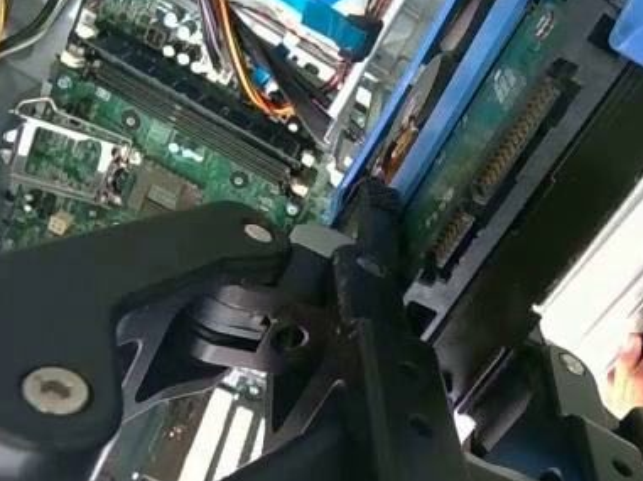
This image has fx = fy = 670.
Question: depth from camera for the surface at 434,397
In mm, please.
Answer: Around 85 millimetres.

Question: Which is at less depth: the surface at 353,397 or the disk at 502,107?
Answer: The surface at 353,397.

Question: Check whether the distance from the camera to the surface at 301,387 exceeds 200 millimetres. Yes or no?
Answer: No.

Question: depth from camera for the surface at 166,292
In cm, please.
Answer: Around 9.1 centimetres.

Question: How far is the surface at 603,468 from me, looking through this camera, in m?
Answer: Around 0.086 metres.

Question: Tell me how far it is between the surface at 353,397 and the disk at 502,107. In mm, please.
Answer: Around 62 millimetres.

